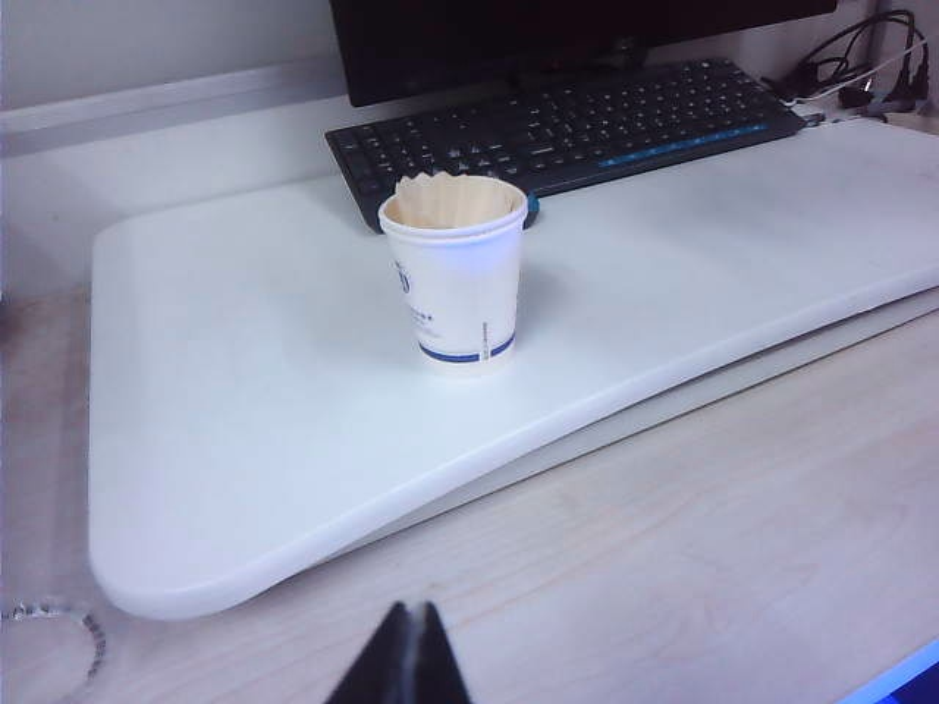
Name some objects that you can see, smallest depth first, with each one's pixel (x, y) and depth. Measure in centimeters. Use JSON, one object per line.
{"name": "white paper cup", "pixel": [459, 285], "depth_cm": 33.0}
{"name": "black monitor", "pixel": [389, 49], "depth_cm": 56.6}
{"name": "black keyboard", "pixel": [555, 138], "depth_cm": 60.8}
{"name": "black power cable", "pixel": [804, 81], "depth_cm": 87.5}

